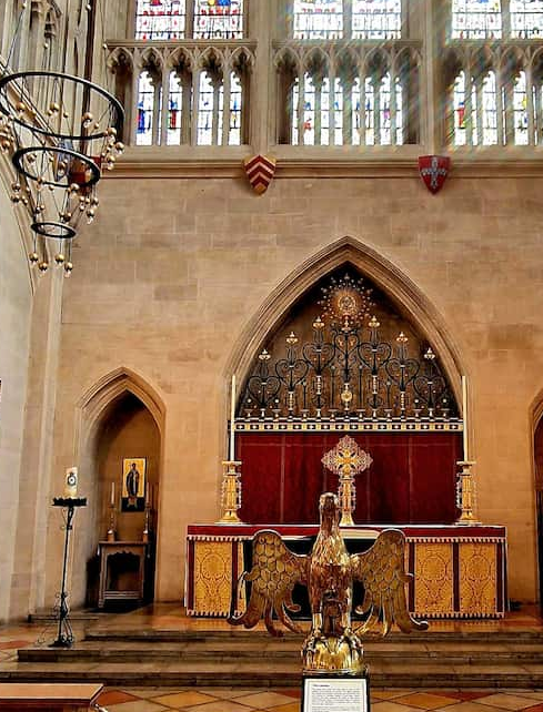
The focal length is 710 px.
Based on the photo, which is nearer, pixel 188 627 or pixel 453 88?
pixel 188 627

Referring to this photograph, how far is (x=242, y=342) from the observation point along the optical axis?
376 inches

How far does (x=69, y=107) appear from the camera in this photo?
33.6 feet

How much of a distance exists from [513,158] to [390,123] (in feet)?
6.08

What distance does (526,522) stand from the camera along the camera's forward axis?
851 centimetres

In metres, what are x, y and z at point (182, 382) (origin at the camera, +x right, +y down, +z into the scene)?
(-1.14, 0.38, 9.44)

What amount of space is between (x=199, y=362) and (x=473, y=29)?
6355mm

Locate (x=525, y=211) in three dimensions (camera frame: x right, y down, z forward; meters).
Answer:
(3.44, -1.92, 9.61)

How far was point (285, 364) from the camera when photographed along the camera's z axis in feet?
33.2

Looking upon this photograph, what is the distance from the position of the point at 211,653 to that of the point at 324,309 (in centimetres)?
571

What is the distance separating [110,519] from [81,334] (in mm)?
2536

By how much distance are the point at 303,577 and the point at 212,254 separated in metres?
8.03

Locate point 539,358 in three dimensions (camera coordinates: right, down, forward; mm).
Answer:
(3509, 47, 9072)

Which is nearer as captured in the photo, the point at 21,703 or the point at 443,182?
the point at 21,703

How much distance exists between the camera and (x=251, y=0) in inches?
433

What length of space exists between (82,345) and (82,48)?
4.11 m

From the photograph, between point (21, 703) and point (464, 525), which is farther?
point (464, 525)

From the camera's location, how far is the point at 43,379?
363 inches

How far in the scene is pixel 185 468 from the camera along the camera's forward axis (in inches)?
358

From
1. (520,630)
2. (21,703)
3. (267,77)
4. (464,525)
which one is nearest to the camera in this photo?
(21,703)

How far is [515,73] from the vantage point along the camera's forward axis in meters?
10.5

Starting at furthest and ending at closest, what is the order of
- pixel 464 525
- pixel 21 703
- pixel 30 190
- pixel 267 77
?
pixel 267 77 → pixel 30 190 → pixel 464 525 → pixel 21 703

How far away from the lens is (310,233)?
9.91 meters
